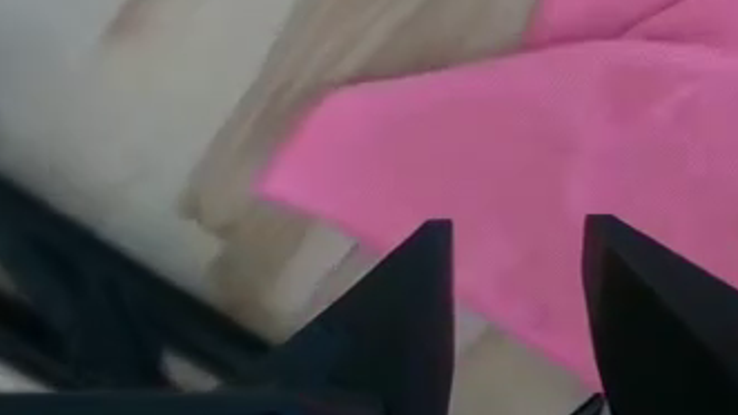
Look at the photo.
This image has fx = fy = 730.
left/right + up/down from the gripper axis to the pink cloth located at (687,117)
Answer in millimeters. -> right: 85 millimeters; down: 40 millimeters
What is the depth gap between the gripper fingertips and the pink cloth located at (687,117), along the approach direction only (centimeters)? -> about 17.5 centimeters
